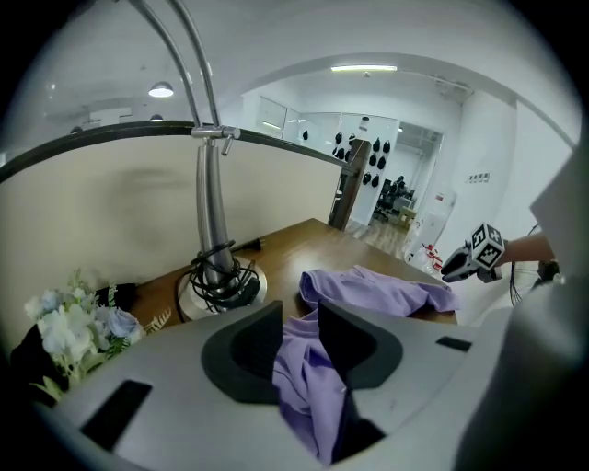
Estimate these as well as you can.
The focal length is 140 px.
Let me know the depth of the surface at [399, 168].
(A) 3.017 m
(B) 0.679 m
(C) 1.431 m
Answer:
(A) 3.017 m
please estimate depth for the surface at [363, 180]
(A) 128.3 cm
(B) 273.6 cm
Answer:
(B) 273.6 cm
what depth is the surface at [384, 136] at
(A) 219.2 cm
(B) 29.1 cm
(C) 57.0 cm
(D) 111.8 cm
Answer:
(A) 219.2 cm
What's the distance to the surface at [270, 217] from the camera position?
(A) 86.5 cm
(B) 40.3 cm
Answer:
(B) 40.3 cm
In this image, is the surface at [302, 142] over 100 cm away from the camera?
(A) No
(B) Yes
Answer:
(B) Yes
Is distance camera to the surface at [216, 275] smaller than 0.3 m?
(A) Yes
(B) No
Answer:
(A) Yes
